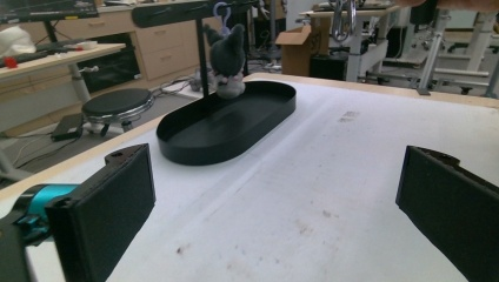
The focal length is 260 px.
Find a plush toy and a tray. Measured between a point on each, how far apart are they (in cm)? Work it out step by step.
Plush toy: pixel (227, 56), depth: about 43.0 cm
Tray: pixel (206, 132), depth: about 42.9 cm
Offset in the image plane: about 13.2 cm
Depth offset = 43.0 - 42.9 = 0.1 cm
Total distance = sqrt(offset in the image plane^2 + depth offset^2) = sqrt(13.2^2 + 0.1^2) = 13.2 cm
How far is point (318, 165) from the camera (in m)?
0.329
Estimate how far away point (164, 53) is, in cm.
284.4
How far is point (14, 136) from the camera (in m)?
2.026
